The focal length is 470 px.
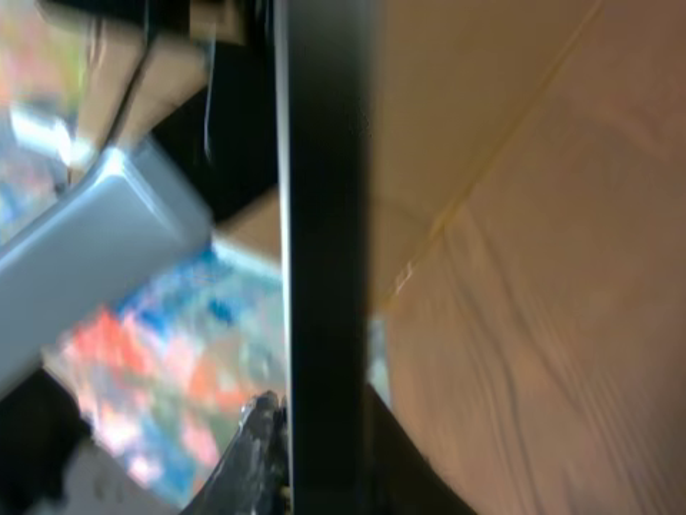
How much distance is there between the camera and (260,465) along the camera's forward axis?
67mm

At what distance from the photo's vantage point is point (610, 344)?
382 millimetres

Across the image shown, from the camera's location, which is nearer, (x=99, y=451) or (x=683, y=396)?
(x=99, y=451)

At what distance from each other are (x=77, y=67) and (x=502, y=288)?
681 millimetres

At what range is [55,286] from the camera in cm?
20.0

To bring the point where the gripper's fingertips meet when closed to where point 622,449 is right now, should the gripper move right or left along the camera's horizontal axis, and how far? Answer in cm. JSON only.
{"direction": "right", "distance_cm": 20.1}

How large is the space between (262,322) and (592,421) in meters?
0.655

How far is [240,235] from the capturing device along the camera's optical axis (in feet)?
2.655

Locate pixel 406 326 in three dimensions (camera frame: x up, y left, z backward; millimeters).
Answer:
(-108, -97, -736)

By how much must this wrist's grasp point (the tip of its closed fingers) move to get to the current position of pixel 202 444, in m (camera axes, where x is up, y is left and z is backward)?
(-0.431, 0.344, -1.036)

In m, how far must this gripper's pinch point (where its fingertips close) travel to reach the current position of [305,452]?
0.043

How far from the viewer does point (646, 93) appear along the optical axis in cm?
46.6

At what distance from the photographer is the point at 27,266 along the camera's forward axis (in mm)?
195

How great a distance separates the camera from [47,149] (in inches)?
28.71

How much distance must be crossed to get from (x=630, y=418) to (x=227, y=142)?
13.12 inches

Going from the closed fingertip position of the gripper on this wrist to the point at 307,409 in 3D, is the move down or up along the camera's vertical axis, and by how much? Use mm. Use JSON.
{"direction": "up", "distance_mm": 17}

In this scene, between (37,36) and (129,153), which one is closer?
(129,153)

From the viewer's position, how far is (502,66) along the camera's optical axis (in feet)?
2.144

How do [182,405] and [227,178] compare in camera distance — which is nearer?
[227,178]

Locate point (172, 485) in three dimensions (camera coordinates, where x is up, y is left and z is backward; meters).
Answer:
(-0.623, 0.467, -1.228)

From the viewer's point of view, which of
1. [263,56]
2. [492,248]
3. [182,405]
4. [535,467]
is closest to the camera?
[263,56]

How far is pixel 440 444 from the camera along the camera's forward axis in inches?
20.80

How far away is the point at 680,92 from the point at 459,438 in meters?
0.385

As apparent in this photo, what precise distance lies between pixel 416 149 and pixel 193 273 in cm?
46.6

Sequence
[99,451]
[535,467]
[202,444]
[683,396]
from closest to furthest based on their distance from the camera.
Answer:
[99,451]
[683,396]
[535,467]
[202,444]

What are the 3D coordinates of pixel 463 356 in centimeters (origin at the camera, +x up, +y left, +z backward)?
(-11.7, -14.0, -55.9)

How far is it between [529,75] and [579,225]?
0.942 ft
